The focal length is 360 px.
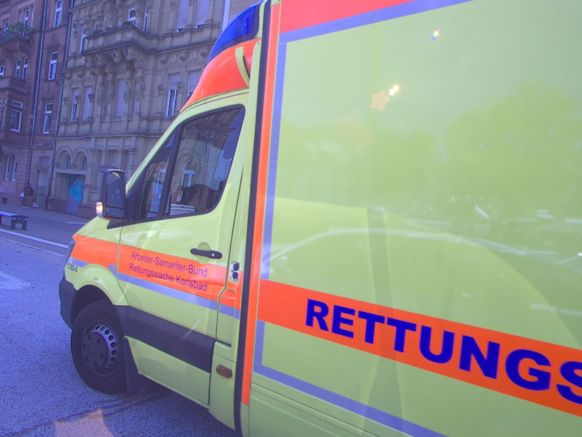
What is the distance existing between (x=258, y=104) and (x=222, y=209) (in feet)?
1.98

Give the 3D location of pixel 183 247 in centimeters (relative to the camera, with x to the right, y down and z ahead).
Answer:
(-67, 17, 218)

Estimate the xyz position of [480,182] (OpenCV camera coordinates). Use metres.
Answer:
(0.59, -0.11, 1.15)

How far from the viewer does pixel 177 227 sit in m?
2.25

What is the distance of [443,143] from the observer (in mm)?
1221

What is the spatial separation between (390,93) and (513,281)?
77cm

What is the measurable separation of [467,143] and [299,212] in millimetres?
676

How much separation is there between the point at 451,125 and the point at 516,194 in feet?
1.11

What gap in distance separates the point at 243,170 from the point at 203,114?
48 cm

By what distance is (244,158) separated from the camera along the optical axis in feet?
6.58

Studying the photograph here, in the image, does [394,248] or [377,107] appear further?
[377,107]

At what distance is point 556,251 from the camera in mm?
1077

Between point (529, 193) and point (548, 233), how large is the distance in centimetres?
12

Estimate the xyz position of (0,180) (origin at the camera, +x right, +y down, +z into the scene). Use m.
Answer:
(-22.18, -2.78, 26.39)

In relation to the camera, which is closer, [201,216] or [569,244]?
[569,244]

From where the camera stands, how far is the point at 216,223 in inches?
82.4

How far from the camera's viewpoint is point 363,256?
1576 millimetres

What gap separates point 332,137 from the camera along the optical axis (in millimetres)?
1456

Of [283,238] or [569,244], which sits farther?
[283,238]

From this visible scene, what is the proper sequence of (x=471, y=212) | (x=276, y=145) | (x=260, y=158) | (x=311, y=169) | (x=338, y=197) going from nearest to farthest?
(x=471, y=212)
(x=338, y=197)
(x=311, y=169)
(x=276, y=145)
(x=260, y=158)

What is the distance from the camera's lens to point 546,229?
1.27m

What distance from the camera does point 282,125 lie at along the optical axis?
1.67 meters

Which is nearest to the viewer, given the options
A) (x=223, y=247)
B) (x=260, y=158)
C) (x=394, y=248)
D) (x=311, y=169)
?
(x=394, y=248)
